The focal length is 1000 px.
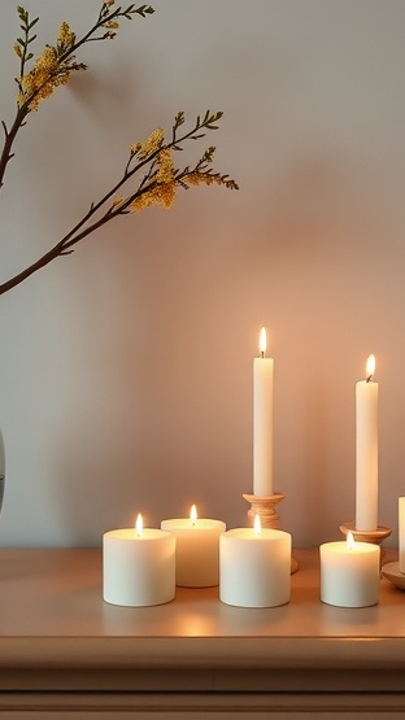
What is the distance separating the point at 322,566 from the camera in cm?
92

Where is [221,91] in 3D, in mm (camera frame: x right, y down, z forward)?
(23, -321, 1195)

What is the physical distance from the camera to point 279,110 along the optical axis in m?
1.19

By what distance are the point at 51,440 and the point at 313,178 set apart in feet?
1.46

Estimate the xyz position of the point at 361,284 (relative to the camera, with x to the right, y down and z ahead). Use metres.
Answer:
(0.19, -0.09, 1.20)

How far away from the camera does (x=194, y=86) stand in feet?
3.93

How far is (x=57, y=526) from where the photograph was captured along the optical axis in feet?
3.99

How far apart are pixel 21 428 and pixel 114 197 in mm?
300

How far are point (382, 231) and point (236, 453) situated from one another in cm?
32

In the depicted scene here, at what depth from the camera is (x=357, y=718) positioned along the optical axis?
809 mm

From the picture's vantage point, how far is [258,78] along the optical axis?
1193mm

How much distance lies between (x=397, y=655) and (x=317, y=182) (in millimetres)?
604

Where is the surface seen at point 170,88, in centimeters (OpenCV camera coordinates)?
(-4, -33, 120)

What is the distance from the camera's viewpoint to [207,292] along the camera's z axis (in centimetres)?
121

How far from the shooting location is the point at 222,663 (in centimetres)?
79

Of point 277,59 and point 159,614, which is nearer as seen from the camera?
point 159,614

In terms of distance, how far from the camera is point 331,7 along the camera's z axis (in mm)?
1188

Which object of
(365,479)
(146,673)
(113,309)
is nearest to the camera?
(146,673)

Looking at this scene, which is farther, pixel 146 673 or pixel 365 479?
pixel 365 479

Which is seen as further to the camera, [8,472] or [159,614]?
[8,472]

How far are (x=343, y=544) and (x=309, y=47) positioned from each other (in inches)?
23.6

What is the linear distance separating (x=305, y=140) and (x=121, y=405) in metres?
0.39

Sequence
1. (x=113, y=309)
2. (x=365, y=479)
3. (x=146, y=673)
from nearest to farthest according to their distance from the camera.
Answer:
(x=146, y=673)
(x=365, y=479)
(x=113, y=309)
